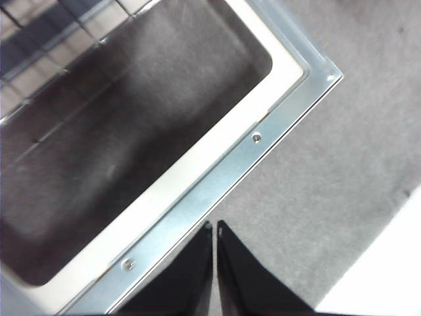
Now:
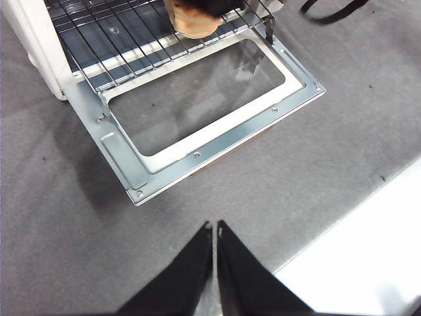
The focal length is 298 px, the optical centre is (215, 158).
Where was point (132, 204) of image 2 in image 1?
out of view
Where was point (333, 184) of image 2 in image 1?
[341, 218]
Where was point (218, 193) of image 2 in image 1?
hidden
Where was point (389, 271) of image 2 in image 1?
out of view
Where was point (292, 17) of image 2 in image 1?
out of view
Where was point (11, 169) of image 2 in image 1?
out of view
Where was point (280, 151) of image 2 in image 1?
[266, 181]
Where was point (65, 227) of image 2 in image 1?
out of view
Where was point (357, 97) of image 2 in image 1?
[381, 57]
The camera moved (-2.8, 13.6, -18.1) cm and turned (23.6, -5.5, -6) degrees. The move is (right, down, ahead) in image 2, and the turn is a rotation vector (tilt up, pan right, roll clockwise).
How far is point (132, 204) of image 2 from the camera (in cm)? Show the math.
In image 1: out of view, so can't triangulate
Depth by eye ≈ 34.0 cm
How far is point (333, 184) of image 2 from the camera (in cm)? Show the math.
In image 1: (341, 218)
Lens distortion: small
Without the rotation = (341, 218) rotated by (-23.6, 5.5, 6) degrees = (392, 394)
Parallax in y = 394 - 184 = 210 px
Pixels from centre = 394 - 158 = 236 px
Depth = (focal length * move down - pixels from centre * move ahead) / parallax = (298 * 13.6 - 236 * (-18.1)) / 210 = (4052.8 - (-4271.6)) / 210 = 8324.4 / 210 = 39.6 cm
